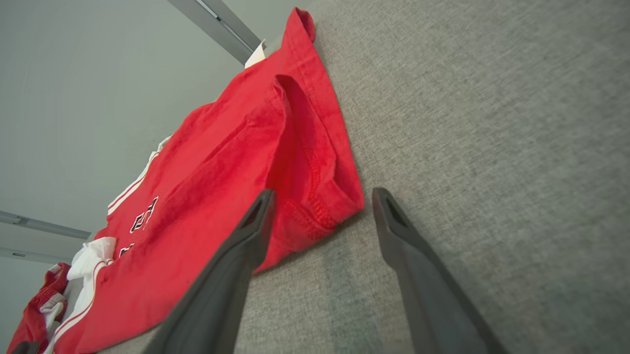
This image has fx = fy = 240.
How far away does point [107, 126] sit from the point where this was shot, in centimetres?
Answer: 59.5 cm
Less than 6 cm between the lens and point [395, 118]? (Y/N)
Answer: N
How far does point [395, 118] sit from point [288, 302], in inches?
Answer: 4.1 in
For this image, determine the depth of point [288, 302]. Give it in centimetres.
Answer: 11.7 cm
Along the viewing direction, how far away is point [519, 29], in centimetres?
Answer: 10.4 cm
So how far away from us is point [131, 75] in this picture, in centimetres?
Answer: 52.8 cm
